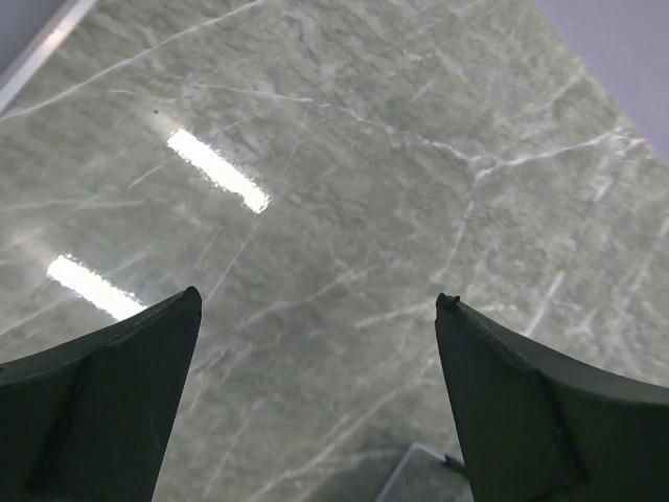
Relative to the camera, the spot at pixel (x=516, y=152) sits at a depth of 39.0 centimetres.
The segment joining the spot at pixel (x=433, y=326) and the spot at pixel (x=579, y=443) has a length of 33.2 centimetres.
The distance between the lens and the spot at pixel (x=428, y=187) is 37.0 centimetres.
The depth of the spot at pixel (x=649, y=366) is 46.6 centimetres.
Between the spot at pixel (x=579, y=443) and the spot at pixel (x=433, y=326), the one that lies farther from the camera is the spot at pixel (x=433, y=326).
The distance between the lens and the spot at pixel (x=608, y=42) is 37.2 centimetres.
